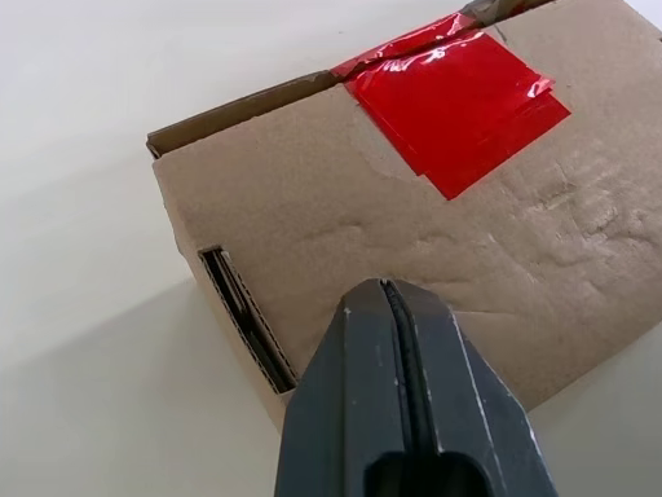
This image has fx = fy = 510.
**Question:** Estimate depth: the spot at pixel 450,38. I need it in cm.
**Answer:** 13.3 cm.

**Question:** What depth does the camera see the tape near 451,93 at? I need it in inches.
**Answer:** 4.9 in.

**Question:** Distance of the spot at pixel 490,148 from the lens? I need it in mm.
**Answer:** 117 mm.

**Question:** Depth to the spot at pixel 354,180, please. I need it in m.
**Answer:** 0.111 m.

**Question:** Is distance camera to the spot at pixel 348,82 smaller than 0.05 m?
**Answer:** No.

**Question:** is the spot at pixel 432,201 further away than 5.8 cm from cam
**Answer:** Yes.

